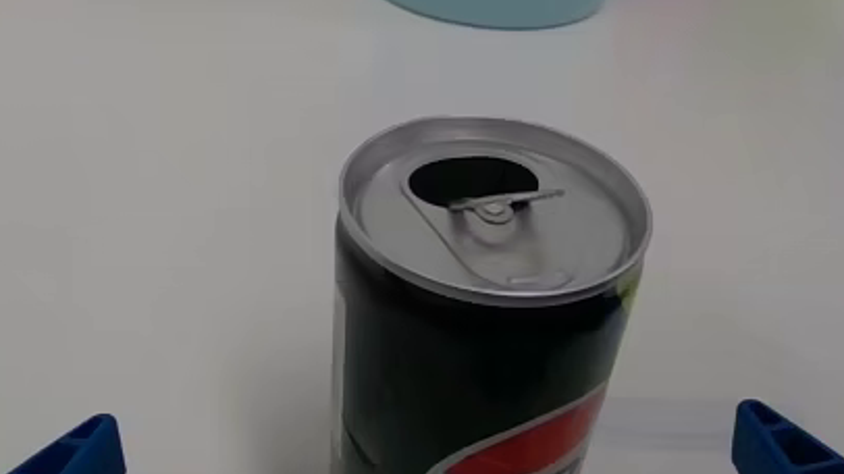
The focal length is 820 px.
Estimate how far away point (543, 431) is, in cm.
13.6
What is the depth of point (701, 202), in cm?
32.8
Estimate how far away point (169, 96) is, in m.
0.37
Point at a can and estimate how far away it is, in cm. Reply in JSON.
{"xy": [481, 319], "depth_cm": 12.0}
